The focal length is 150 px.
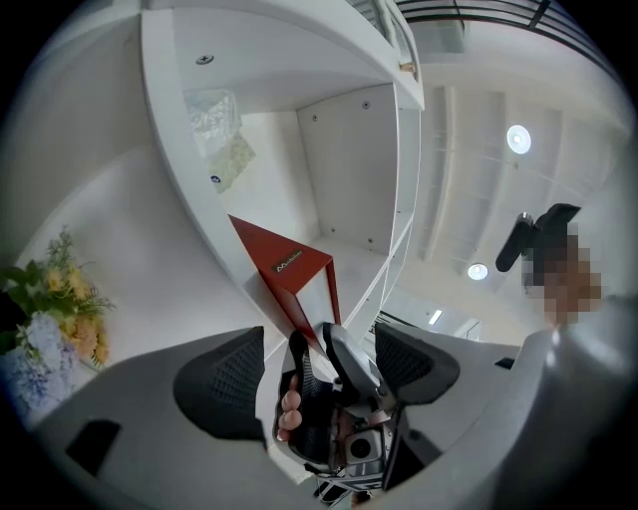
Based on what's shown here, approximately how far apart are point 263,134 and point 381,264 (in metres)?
0.405

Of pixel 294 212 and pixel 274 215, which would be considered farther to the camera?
pixel 294 212

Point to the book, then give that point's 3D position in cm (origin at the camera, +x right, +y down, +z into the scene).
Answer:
(283,264), at (-2.4, 0.7, 9.8)

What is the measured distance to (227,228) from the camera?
0.070m

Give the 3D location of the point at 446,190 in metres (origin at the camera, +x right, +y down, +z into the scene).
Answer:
(3.064, -1.544, 2.872)

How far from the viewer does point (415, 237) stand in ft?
12.586

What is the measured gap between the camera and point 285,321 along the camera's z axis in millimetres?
133

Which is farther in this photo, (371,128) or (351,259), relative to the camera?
(351,259)

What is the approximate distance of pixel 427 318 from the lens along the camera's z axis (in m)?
3.995

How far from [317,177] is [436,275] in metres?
4.977

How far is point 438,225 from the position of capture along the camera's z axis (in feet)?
11.011

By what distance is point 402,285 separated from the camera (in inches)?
178.85

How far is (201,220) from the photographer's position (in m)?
0.059

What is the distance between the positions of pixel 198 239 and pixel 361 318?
22.34 inches

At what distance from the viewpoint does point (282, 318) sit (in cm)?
12.8

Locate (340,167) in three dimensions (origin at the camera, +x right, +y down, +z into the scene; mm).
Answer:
(47, -200, 319)

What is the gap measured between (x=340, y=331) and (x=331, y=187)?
1.130 ft

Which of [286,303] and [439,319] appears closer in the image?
[286,303]
